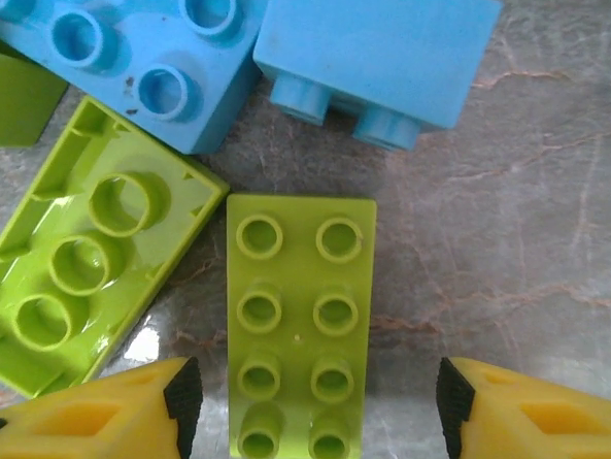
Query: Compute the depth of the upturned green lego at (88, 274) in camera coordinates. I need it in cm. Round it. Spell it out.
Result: nine centimetres
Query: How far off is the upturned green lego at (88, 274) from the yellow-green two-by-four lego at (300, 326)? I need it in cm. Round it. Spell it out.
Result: five centimetres
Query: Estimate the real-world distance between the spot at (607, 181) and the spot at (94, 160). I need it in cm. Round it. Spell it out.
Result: twelve centimetres
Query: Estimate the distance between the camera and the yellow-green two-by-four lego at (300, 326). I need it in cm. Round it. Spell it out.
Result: nine centimetres
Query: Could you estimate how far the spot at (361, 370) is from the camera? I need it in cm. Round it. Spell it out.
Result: nine centimetres
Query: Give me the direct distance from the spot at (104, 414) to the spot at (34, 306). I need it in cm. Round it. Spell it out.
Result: four centimetres
